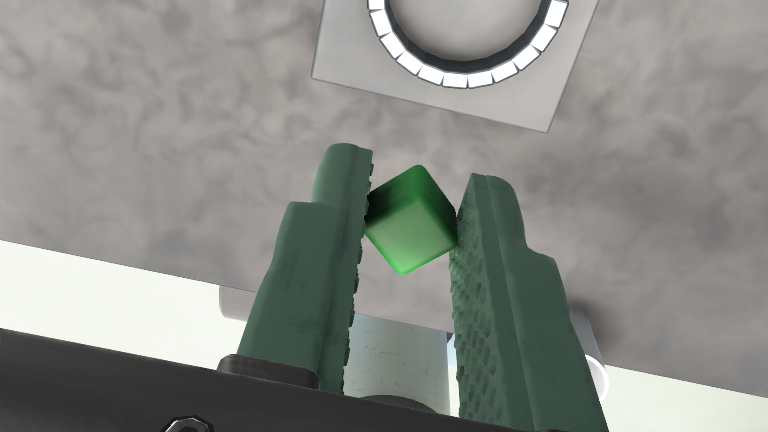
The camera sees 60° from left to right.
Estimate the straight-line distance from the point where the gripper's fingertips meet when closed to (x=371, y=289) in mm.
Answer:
321

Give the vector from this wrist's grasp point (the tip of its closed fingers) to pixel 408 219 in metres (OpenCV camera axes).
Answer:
(-0.001, 0.005, -0.016)

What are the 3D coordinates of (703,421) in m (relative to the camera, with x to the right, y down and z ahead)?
(0.778, 0.500, 1.606)

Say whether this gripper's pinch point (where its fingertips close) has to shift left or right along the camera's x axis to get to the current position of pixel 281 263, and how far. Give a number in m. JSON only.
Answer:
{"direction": "left", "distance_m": 0.023}

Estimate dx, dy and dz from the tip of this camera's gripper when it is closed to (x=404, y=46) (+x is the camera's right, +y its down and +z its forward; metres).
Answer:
(0.004, -0.082, 0.185)

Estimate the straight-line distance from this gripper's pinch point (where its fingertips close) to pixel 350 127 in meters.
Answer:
0.259

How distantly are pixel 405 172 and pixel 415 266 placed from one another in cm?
2.1

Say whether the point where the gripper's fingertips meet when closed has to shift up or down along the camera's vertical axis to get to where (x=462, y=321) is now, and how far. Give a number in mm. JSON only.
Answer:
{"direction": "down", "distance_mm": 24}

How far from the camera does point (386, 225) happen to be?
138 millimetres

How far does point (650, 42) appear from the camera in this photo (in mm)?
370

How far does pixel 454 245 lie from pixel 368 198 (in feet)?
0.074

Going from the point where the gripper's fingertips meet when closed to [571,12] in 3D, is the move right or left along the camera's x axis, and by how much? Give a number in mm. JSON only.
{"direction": "right", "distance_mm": 91}

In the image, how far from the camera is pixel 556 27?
329mm

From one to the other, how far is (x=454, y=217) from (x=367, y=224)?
0.021 meters

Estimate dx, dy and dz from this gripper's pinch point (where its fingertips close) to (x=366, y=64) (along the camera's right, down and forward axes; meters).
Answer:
(-0.016, -0.079, 0.211)

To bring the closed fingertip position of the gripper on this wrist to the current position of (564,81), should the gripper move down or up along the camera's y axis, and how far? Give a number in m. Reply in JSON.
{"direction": "up", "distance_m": 0.070}

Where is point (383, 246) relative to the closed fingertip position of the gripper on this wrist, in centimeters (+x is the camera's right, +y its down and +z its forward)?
(-0.7, 1.1, -1.2)

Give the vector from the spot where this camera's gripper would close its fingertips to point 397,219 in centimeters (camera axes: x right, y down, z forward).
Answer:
(-0.4, 0.5, -1.5)

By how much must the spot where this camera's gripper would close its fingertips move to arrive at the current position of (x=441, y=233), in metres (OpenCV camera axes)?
(0.006, 0.008, -0.014)

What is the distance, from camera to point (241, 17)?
0.373 m
